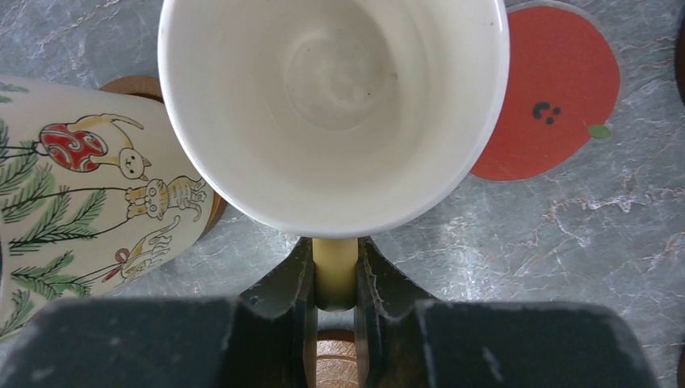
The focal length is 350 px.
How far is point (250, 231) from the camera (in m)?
0.216
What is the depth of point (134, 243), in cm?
14.8
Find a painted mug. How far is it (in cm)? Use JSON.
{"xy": [107, 198], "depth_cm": 13.2}
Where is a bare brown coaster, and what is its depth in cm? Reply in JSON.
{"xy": [136, 85], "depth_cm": 19.5}
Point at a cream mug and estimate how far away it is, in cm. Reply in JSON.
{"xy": [334, 96], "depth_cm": 12.0}
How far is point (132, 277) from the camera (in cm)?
16.6
